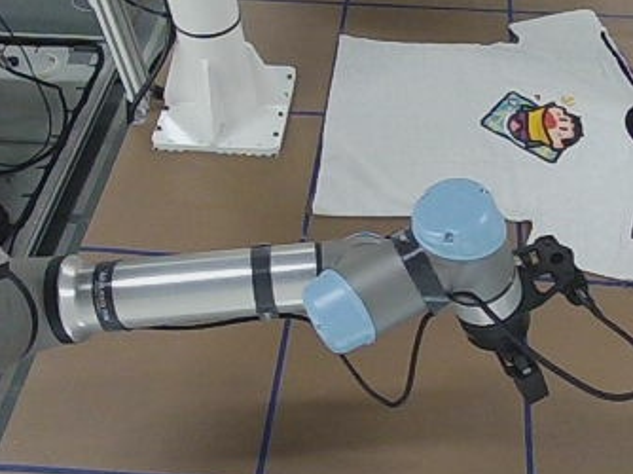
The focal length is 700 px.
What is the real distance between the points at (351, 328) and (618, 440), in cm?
61.3
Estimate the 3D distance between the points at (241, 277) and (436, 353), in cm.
49.2
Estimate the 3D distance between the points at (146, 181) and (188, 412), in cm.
51.6
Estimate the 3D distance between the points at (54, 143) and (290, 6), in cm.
120.5
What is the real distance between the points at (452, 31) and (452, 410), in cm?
97.8
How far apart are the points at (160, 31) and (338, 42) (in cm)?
43.0
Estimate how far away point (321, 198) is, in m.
1.338
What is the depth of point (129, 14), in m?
1.349
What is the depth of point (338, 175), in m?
1.369
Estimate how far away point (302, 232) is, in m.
1.299
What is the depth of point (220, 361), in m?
1.141
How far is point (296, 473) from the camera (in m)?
1.034
